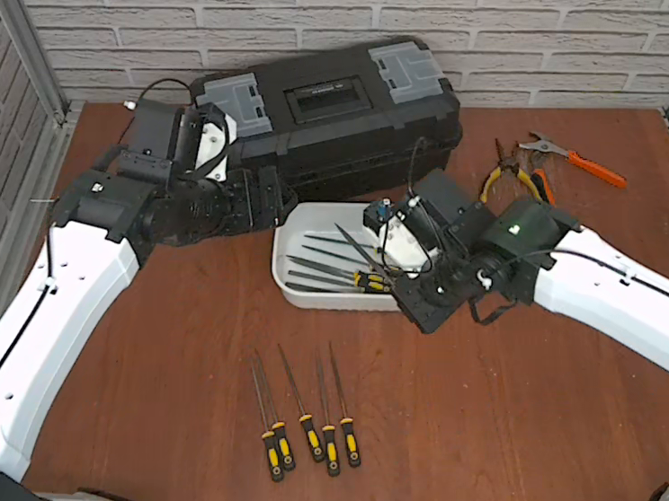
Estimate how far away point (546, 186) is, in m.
1.104
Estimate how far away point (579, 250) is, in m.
0.530
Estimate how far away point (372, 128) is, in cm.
97.9
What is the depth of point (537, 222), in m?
0.556
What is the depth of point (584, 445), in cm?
85.4
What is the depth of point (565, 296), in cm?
52.1
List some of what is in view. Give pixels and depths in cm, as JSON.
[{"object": "orange handled pliers", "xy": [538, 146], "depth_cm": 116.1}]
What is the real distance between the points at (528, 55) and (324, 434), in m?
0.744
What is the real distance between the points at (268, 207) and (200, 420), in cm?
36.3
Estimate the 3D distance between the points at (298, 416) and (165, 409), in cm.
18.1
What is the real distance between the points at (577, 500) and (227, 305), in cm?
53.6
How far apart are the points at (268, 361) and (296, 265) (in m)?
0.155
